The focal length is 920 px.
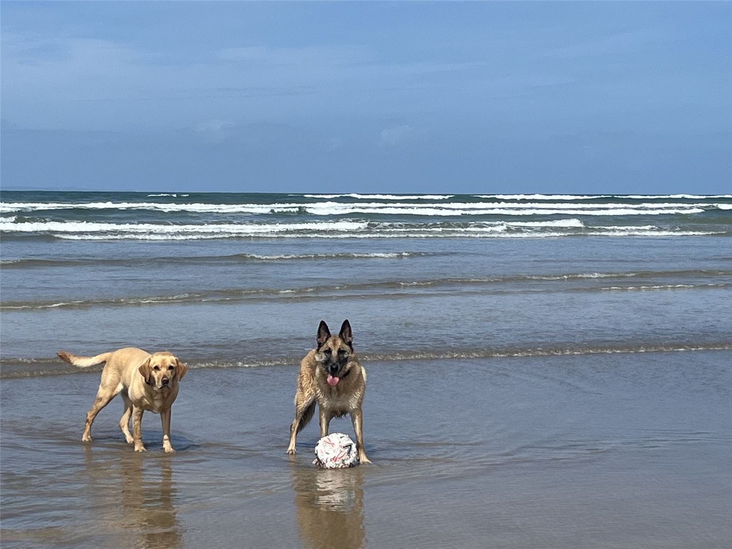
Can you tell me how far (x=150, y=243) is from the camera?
25344 millimetres

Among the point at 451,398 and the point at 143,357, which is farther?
the point at 451,398

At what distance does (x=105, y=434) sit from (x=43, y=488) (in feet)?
5.34

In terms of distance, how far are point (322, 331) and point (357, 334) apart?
4996 millimetres

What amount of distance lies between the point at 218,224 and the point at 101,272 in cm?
1678

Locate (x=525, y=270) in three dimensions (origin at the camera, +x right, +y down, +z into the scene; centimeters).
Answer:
(329, -8, 1894)

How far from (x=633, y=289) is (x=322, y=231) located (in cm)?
1713

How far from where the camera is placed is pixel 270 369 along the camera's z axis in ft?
31.5

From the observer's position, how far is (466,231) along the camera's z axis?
109 feet

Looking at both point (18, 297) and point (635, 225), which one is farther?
point (635, 225)

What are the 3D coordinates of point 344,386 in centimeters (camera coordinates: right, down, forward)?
(-16, 82, 670)

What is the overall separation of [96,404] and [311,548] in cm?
310

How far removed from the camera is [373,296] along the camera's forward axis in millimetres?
14578

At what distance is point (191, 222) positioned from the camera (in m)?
34.9

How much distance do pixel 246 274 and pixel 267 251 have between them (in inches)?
221

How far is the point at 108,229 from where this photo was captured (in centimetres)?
3061

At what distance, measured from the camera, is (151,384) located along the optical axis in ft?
21.9

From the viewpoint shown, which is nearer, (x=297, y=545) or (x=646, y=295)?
(x=297, y=545)

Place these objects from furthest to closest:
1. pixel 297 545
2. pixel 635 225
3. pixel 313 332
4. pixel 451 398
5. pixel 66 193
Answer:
1. pixel 66 193
2. pixel 635 225
3. pixel 313 332
4. pixel 451 398
5. pixel 297 545

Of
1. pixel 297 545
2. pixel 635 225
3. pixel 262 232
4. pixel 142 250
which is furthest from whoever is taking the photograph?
pixel 635 225

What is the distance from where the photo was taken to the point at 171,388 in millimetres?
6707

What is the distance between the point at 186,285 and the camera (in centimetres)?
1566

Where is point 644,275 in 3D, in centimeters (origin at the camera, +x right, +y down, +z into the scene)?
(554, 3, 1823)
